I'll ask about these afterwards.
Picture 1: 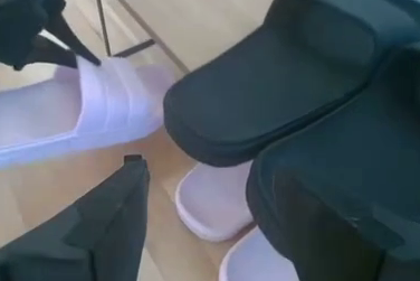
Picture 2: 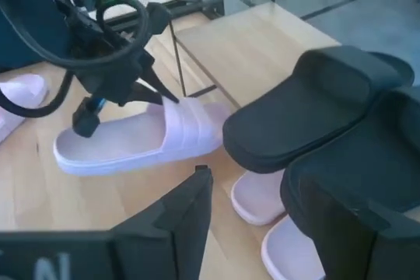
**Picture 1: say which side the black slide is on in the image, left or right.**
Right.

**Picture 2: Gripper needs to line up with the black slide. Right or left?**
Right.

